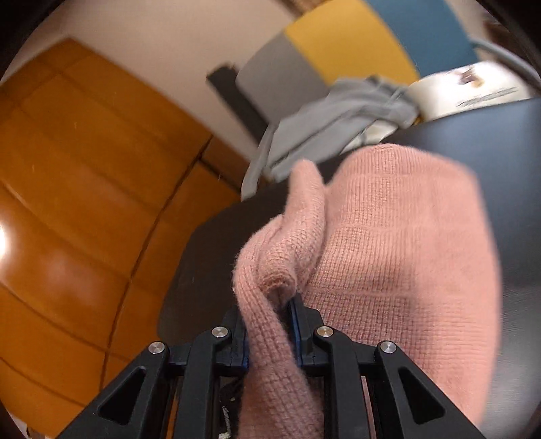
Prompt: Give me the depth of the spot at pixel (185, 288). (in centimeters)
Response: 68.4

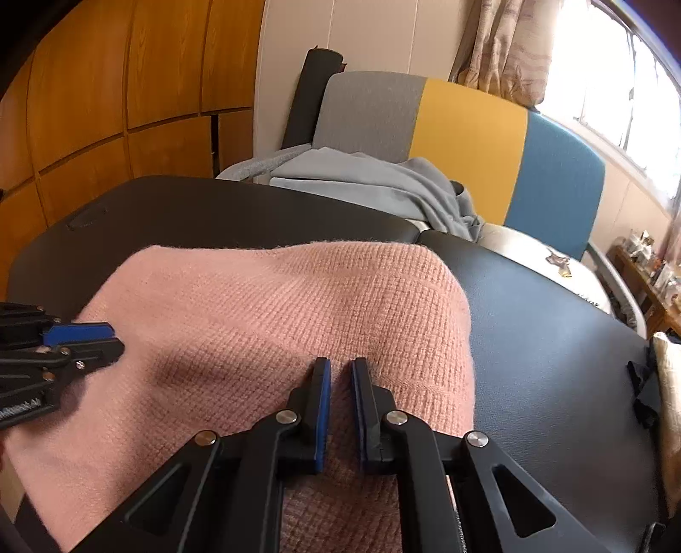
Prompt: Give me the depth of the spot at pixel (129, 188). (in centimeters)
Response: 49.1

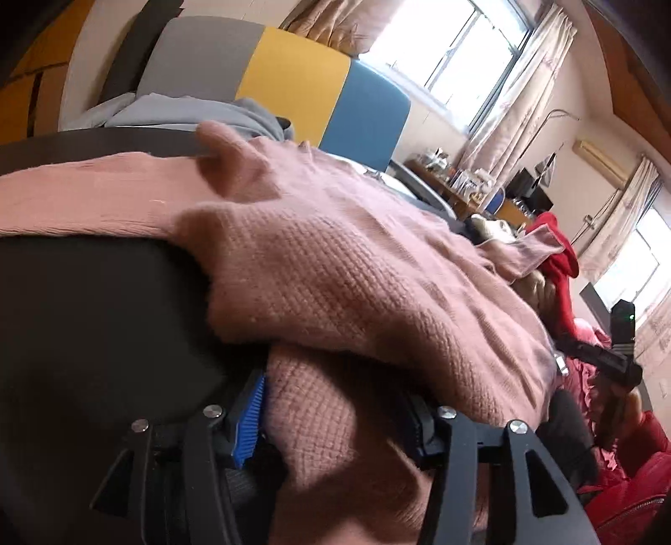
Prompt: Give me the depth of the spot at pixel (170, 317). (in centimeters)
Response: 11.3

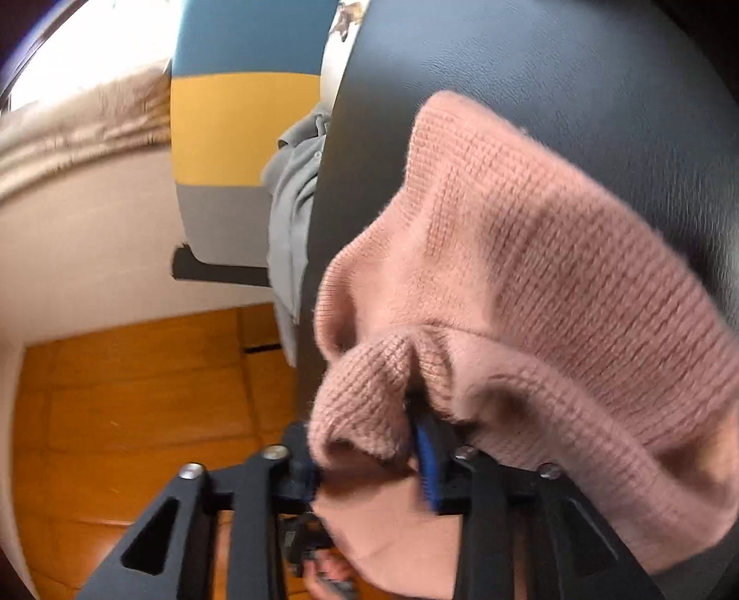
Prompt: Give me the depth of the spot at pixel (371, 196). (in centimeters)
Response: 18.9

